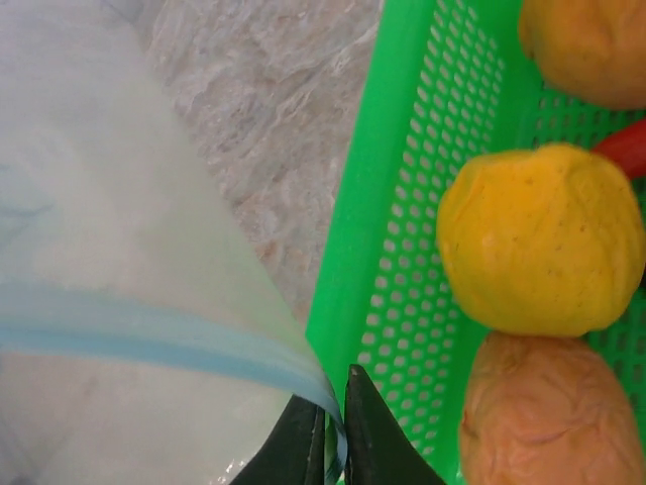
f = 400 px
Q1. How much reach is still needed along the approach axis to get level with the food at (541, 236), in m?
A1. Looks like 0.045m.

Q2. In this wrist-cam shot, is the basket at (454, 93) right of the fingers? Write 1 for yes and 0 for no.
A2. 1

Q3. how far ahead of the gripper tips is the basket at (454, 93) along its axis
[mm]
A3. Roughly 126mm.

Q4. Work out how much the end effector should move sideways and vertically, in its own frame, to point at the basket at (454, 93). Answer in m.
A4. It's 0.056m right and 0.055m up.

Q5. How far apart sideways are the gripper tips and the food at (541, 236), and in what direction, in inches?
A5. Looks like 2.6in right.

